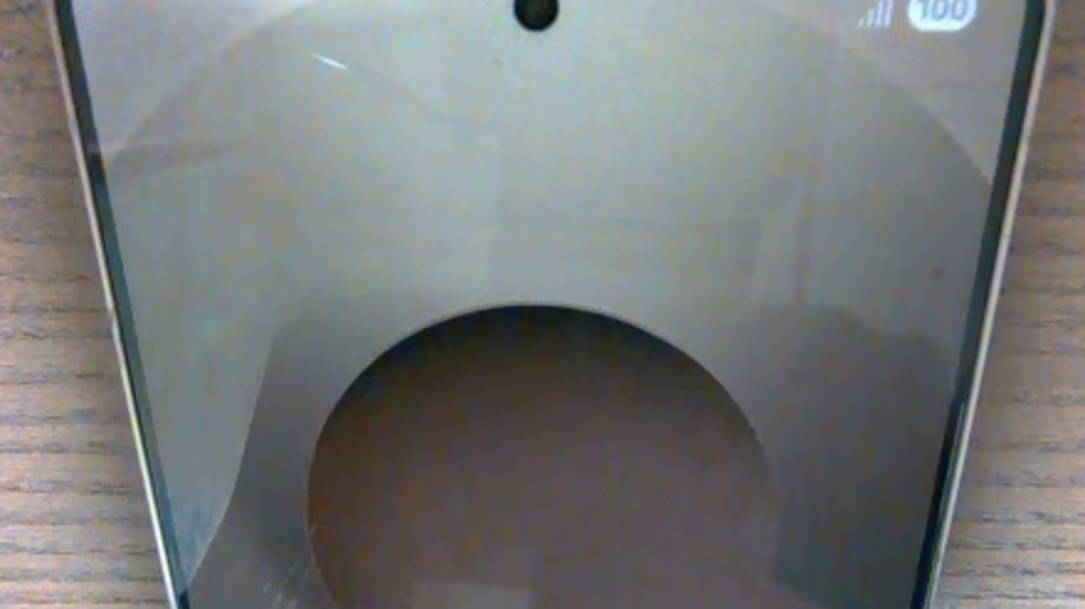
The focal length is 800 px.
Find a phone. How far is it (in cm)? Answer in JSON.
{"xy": [551, 228], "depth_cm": 6.7}
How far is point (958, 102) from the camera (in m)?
0.065
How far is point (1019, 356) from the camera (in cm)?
8.0
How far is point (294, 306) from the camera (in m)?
0.071
